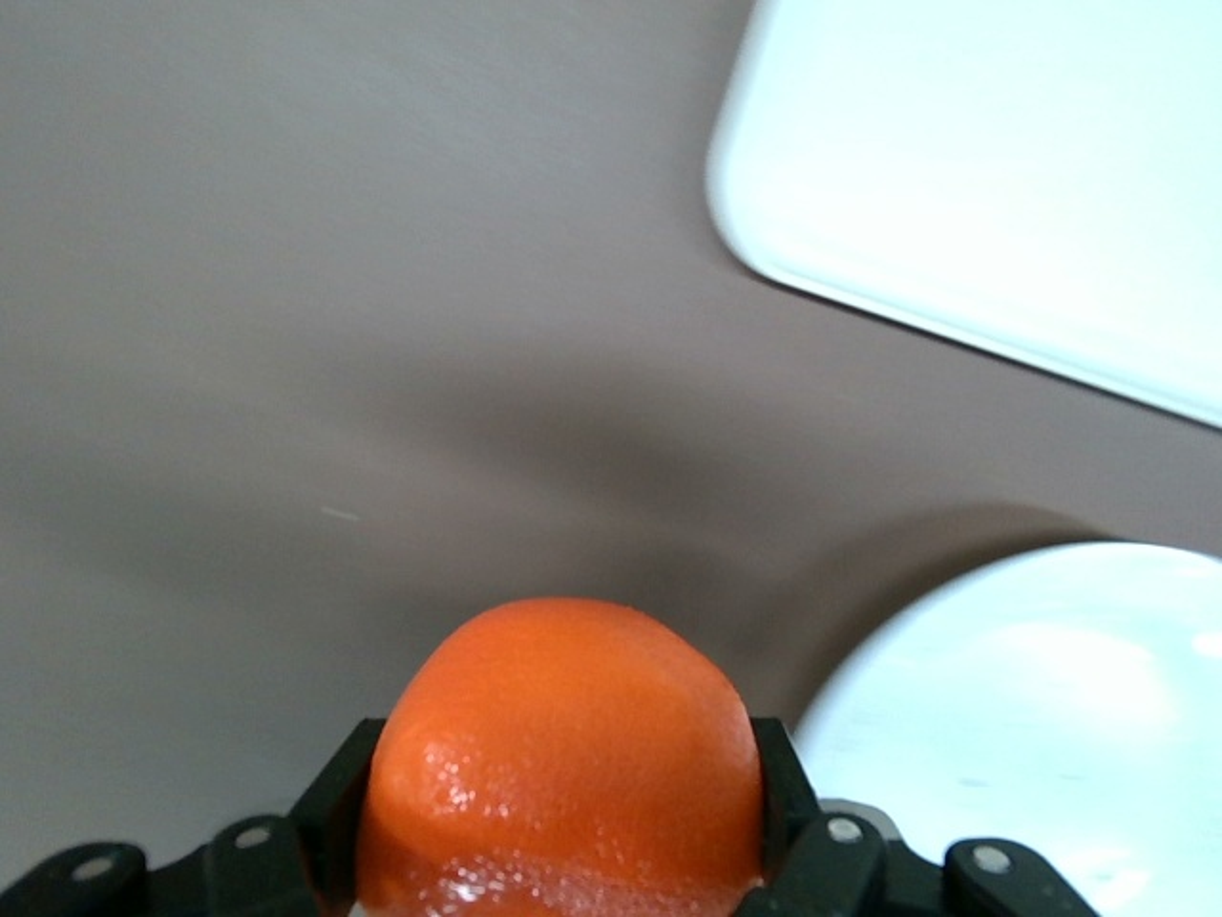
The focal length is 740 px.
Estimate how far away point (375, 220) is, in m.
0.249
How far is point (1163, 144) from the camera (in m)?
0.261
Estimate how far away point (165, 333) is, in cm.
25.4
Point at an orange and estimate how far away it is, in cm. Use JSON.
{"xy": [566, 759], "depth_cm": 11.1}
